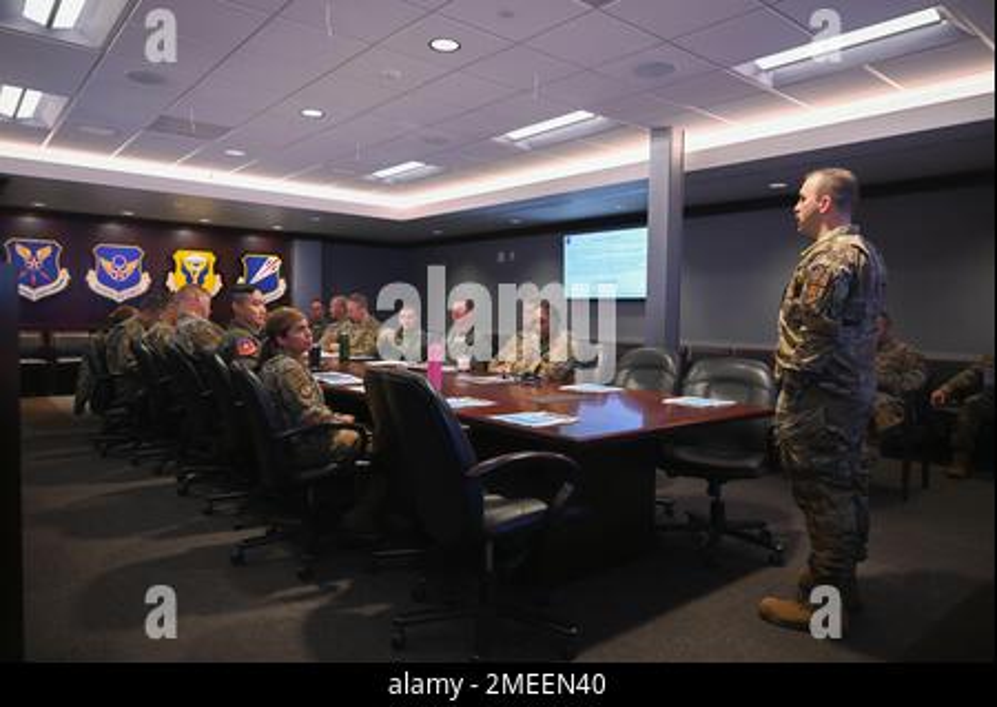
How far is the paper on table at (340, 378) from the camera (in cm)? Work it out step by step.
Opposite edges: (314, 376), (362, 381)
Actual size ≈ 30.5 cm
Size in pixels = √((362 - 314)² + (381 - 376)²) = 48 px
Focal length ≈ 650 px
Distance = focal length · actual size / size in pixels = 650 · 30.5 / 48 = 413.0 cm
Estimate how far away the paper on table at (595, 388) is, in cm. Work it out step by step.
Opposite edges: (559, 388), (622, 388)
Actual size ≈ 35.3 cm
Size in pixels = 622 - 559 = 63 px
Distance = focal length · actual size / size in pixels = 650 · 35.3 / 63 = 364.2 cm
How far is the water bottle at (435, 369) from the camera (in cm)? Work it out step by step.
Opposite edges: (436, 341), (434, 389)
Actual size ≈ 25.3 cm
Size in pixels = √((436 - 434)² + (389 - 341)²) = 48 px
Distance = focal length · actual size / size in pixels = 650 · 25.3 / 48 = 342.6 cm
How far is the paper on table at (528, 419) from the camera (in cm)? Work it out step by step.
Opposite edges: (494, 420), (575, 417)
Actual size ≈ 31.9 cm
Size in pixels = √((575 - 494)² + (420 - 417)²) = 81 px
Distance = focal length · actual size / size in pixels = 650 · 31.9 / 81 = 256.0 cm
